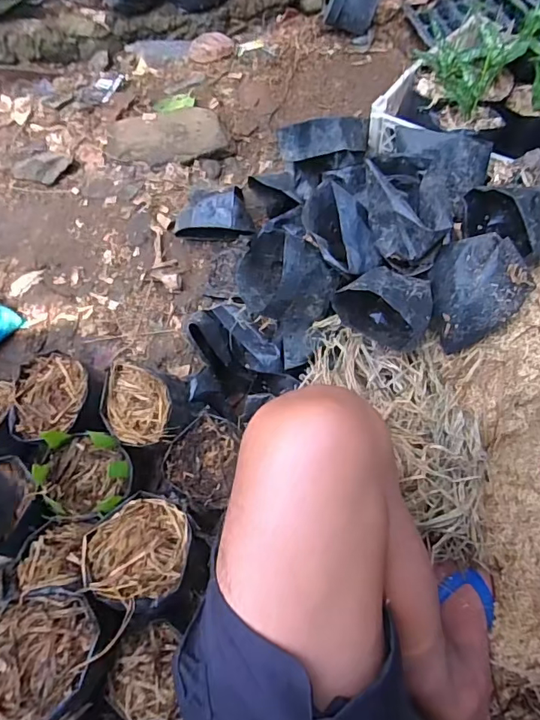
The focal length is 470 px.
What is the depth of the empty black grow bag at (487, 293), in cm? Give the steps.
Edges: (432, 323), (530, 271)
Physical size ≈ 13.7 cm
Apparent size = √((530 − 432)² + (323 − 271)²) = 111 px
Distance from the camera = focal length × physical size ÷ apparent size = 470 × 13.7 ÷ 111 = 58.0 cm
